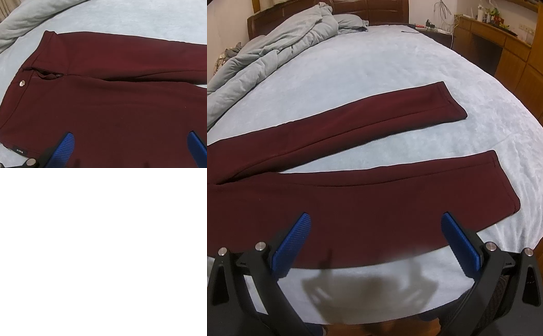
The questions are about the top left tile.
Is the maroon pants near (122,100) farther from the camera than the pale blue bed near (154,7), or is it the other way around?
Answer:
pale blue bed
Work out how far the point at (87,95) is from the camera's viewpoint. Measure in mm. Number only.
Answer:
279
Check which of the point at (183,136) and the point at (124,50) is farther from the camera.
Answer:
point at (124,50)
